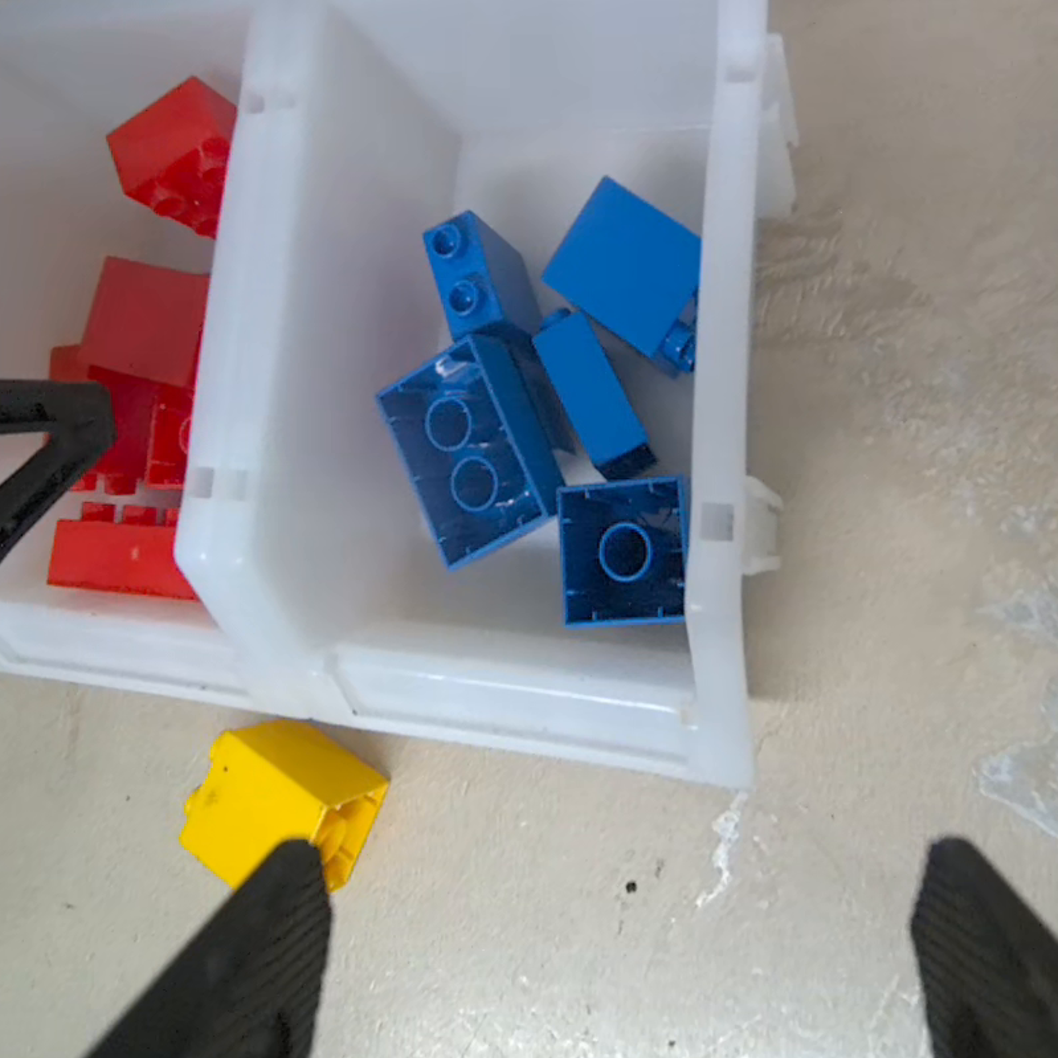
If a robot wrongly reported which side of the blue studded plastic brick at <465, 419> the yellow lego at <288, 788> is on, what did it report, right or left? right
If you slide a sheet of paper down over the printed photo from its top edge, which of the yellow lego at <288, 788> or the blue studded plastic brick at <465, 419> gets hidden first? the blue studded plastic brick
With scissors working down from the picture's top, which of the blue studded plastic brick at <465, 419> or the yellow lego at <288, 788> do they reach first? the blue studded plastic brick
